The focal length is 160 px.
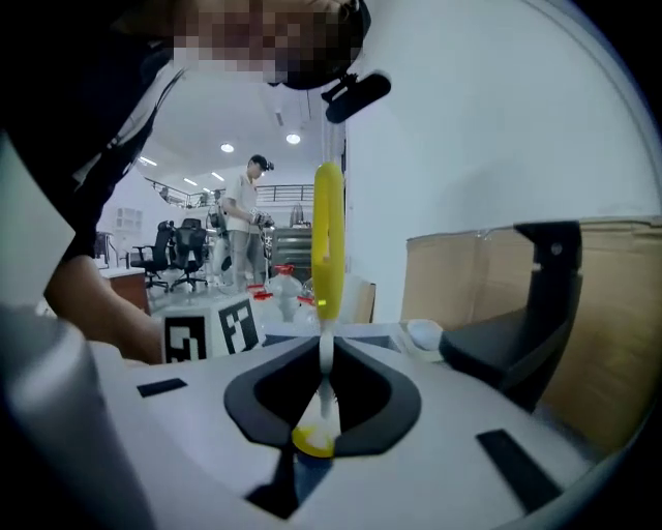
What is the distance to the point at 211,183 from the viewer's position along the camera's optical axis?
205.00 inches

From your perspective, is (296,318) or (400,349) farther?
(296,318)

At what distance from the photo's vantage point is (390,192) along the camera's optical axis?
0.69 metres

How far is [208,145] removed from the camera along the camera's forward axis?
12.719 feet

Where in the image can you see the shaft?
[326, 356]

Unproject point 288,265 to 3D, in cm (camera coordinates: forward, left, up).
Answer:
(115.2, 31.2, -2.2)

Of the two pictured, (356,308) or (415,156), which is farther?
(356,308)

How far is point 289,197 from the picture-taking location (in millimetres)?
6114

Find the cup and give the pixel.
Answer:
(314, 441)

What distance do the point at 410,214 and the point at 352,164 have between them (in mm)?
1628

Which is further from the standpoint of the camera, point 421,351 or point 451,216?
point 451,216

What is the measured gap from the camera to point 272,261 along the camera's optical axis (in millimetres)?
1285

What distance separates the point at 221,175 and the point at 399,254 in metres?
7.55

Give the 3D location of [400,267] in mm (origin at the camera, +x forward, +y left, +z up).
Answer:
(594, -286, -20)

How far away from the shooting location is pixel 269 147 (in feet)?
15.80

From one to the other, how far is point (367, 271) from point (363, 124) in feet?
4.25

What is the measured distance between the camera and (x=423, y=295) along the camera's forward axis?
38.9cm

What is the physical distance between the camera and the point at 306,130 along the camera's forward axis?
4.39 meters

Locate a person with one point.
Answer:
(246, 224)

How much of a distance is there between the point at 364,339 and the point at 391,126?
91.6 centimetres
